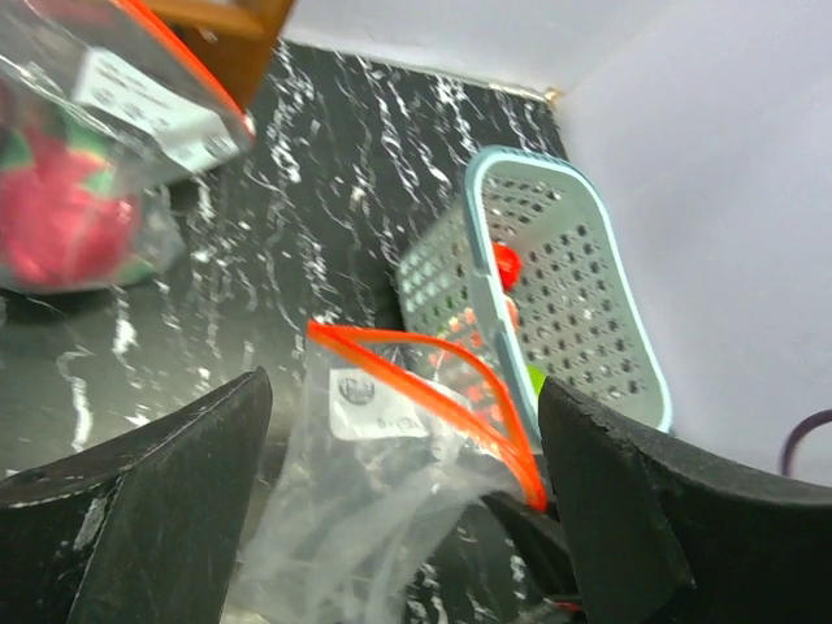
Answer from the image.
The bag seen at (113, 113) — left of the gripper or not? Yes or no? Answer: Yes.
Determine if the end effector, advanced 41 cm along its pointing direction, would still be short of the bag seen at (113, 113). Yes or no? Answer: No.
